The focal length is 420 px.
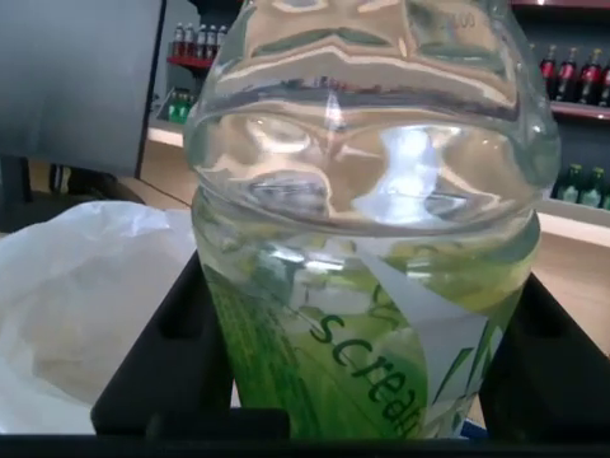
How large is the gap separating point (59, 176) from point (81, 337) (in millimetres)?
549

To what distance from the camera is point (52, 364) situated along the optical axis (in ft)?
1.142

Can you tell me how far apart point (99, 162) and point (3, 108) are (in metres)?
0.190

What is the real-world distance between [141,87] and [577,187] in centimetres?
169.7

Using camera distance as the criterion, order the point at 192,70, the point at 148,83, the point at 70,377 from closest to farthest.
the point at 70,377, the point at 148,83, the point at 192,70

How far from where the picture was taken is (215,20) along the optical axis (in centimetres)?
223.2

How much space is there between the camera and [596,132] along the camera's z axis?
1633 millimetres

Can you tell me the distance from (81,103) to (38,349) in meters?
0.408

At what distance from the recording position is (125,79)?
611 mm

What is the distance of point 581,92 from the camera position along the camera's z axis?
5.248 ft

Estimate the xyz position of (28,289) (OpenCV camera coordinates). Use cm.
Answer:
(-22.6, 5.0, 34.5)

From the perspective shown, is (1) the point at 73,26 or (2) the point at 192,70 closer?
(1) the point at 73,26

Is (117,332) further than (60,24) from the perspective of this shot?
No

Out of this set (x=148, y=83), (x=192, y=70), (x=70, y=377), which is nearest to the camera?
(x=70, y=377)

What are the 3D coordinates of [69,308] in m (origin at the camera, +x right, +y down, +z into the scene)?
(-0.211, 0.071, 0.376)

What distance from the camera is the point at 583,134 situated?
1.654 meters

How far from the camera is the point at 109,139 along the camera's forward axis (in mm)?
610

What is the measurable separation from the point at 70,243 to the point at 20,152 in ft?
1.238

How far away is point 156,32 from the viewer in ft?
2.021

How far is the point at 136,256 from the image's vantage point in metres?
0.401

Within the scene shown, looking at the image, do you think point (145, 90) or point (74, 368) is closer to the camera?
point (74, 368)

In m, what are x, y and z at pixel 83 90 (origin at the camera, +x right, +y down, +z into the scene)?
(-0.328, -0.204, 0.621)

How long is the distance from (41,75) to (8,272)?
0.439m
